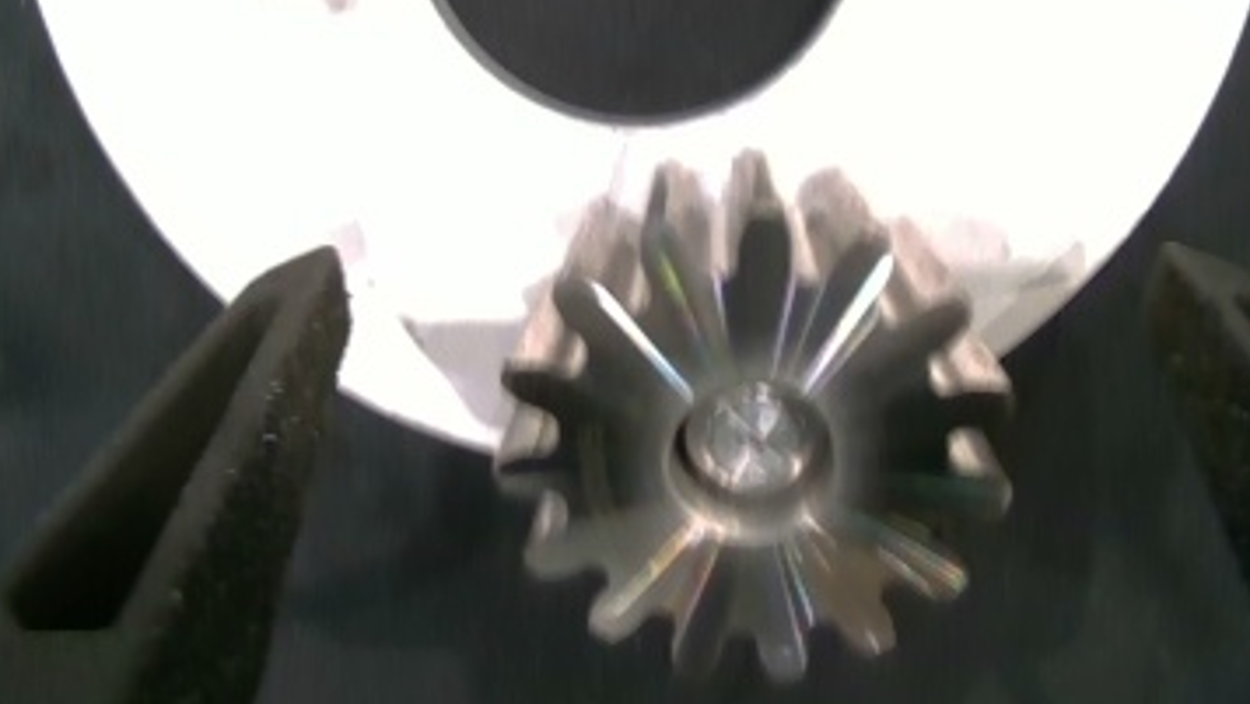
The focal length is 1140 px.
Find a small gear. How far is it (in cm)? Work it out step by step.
Position in the image: (747, 443)
Endpoints: (537, 310), (958, 531)
Span in pixels = sqrt((958 - 537)**2 + (531 - 310)**2) = 475 px
Physical span ~ 4.8 cm
Depth = focal length * physical span / span in pixels = 1140 * 4.8 / 475 = 11.5 cm
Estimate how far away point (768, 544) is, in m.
0.113
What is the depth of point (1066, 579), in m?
0.159
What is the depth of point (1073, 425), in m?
0.151
